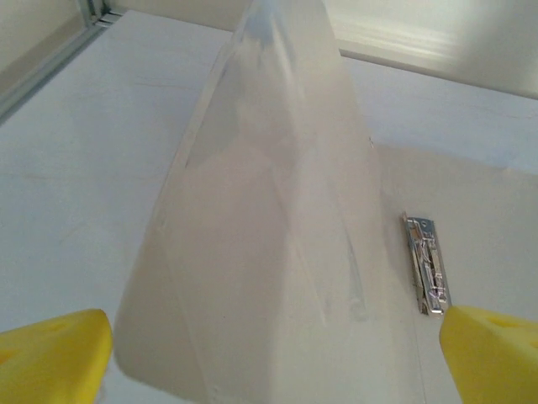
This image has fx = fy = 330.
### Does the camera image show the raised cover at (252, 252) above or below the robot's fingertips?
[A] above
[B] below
A

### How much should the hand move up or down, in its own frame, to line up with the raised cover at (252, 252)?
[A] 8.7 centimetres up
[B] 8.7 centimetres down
B

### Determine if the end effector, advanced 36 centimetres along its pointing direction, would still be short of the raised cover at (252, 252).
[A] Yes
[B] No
B

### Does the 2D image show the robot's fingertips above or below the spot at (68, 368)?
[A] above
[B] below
A

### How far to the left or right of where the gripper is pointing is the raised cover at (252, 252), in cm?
1.7 centimetres left.

